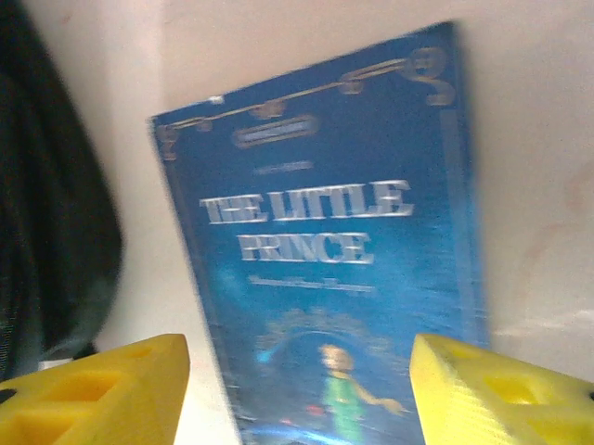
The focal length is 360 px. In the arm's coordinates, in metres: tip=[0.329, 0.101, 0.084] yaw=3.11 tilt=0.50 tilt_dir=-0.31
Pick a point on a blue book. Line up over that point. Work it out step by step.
Blue book: pixel (322, 180)
Going straight down, the gripper lands at: (369, 265)
Error right in the picture ≈ -0.021 m
Error up in the picture ≈ 0.031 m
Picture right, in the arm's axes = (cos(yaw), sin(yaw)) = (cos(3.11), sin(3.11)) = (-1.000, 0.032)
Picture up, in the arm's axes = (-sin(yaw), cos(yaw)) = (-0.032, -1.000)
Move = error right × picture right + error up × picture up = -0.021 × (-1.000, 0.032) + 0.031 × (-0.032, -1.000) = (0.020, -0.032) m
Target = tip + move = (0.329, 0.101) + (0.020, -0.032) = (0.349, 0.069) m
Distance to move = √(0.020² + (-0.032)²) = 0.038 m
Already lined up (within 0.02 m)? 0.038 ≥ 0.02, so no
